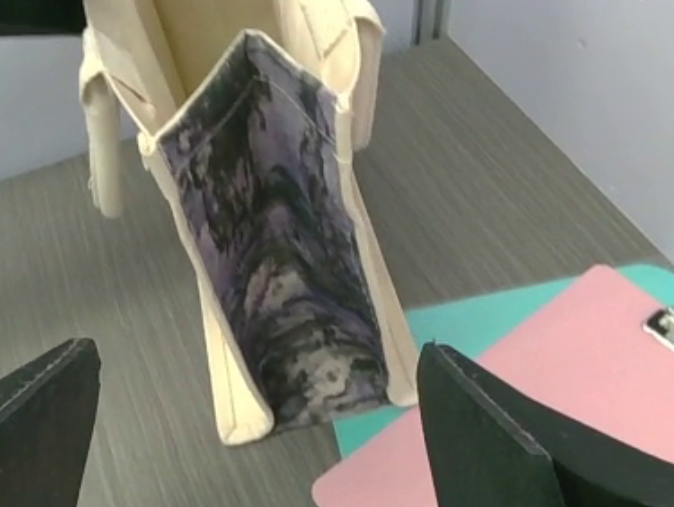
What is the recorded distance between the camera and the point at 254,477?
1.593 ft

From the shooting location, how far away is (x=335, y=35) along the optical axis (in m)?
0.32

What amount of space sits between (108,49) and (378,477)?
1.068ft

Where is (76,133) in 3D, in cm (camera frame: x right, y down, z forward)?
(-26.9, -12.4, 70.8)

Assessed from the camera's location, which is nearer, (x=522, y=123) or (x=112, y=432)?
(x=112, y=432)

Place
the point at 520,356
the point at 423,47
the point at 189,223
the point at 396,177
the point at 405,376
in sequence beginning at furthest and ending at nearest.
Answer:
the point at 423,47 → the point at 396,177 → the point at 520,356 → the point at 405,376 → the point at 189,223

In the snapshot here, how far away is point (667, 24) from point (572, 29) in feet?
0.34

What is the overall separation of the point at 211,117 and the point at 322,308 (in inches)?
8.19

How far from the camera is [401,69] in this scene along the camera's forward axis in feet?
2.52

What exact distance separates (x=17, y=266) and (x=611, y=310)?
1.645 feet

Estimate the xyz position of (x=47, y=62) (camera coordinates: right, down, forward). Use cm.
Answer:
(-27.1, -18.0, 64.0)

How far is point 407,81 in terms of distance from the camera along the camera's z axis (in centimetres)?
75.3

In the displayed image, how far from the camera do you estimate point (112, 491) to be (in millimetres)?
479

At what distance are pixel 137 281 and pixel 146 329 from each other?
0.05 metres

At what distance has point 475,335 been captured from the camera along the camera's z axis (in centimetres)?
55.5

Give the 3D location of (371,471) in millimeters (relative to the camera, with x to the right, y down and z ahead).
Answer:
(23, 150, 485)

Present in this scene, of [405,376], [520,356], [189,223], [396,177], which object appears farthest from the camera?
[396,177]

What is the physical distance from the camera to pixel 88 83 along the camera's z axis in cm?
30.8

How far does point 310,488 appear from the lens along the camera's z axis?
48.1 centimetres

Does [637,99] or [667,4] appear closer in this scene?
[667,4]

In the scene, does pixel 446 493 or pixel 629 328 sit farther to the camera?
pixel 629 328

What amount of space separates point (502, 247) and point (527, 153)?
11.8 centimetres

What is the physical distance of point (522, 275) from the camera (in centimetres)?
59.2
